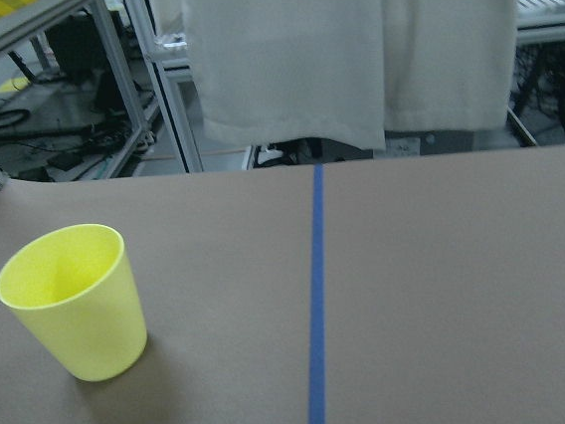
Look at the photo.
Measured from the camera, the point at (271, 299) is 0.340 m away.
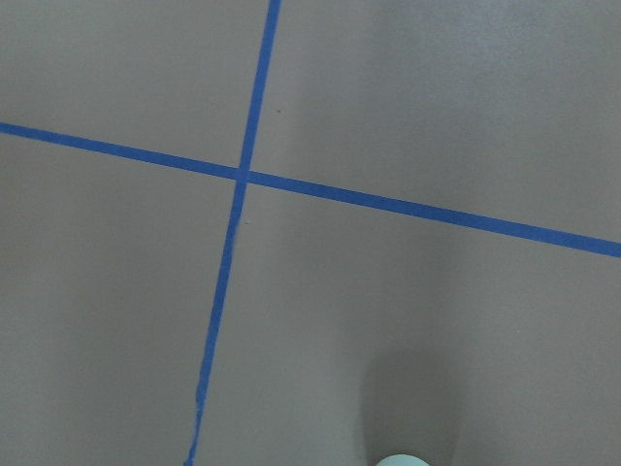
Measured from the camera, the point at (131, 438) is 0.407 m away.
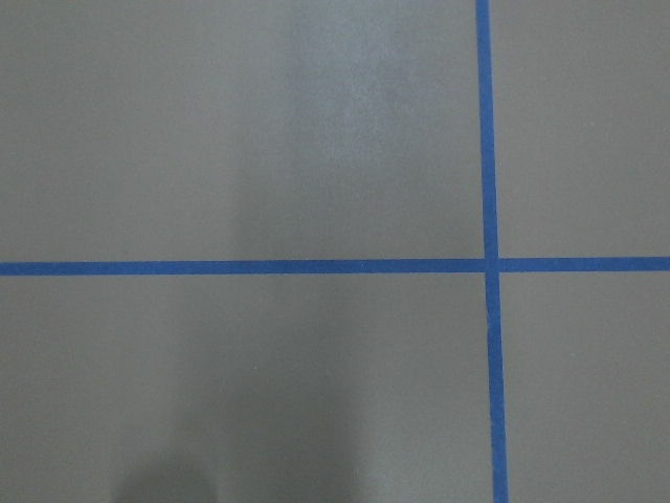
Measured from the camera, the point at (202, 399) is 0.356 m away.
